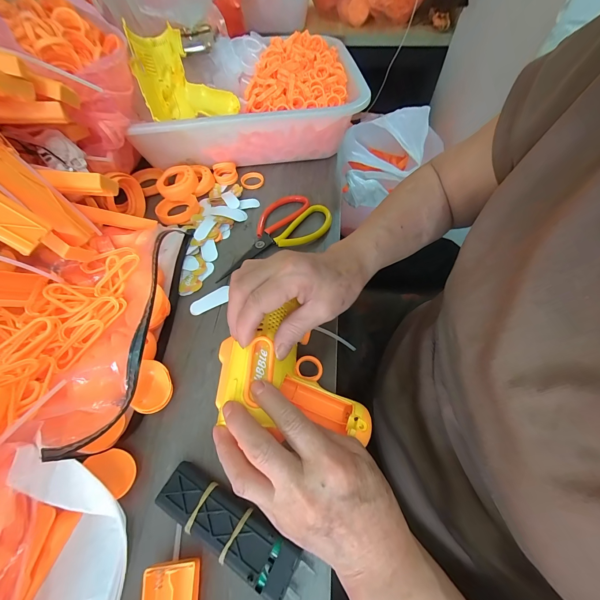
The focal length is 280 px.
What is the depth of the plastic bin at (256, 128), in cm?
44.4
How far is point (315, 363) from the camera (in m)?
0.246
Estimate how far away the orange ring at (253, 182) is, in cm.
43.2
